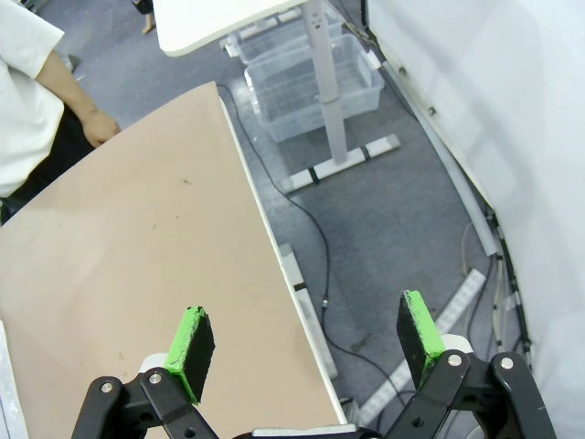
Quick check: how far is the spot at (50,200) from the spot at (268,58)? In inches, please. Roughly is fine. Answer in a sentence.
Answer: The vector from the spot at (50,200) to the spot at (268,58) has a length of 47 inches.
Is the spot at (268,58) located more distant from the camera compared to the spot at (452,420)? True or false?
Answer: true
closer to camera: the spot at (422,177) or the spot at (50,200)? Answer in a sentence.
Answer: The nearer to the camera, of the spot at (422,177) and the spot at (50,200), is the spot at (50,200).
Give me the depth of the spot at (28,309). In inches, please. Roughly is fine. Answer in a sentence.
Answer: The camera's distance to the spot at (28,309) comes out to 16 inches.
Going by depth from the camera, is the spot at (244,334) the nearer one relative to the spot at (361,391)? True or false?
Answer: true
distance the spot at (361,391) and the spot at (28,309)
In inches, please. Roughly is fine. Answer in a sentence.
Answer: The direct distance between the spot at (361,391) and the spot at (28,309) works out to 41 inches.
The spot at (452,420) to the spot at (244,334), how far? In inches, please. Roughly is fine. Answer in a sentence.
Answer: The distance of the spot at (452,420) from the spot at (244,334) is about 43 inches.
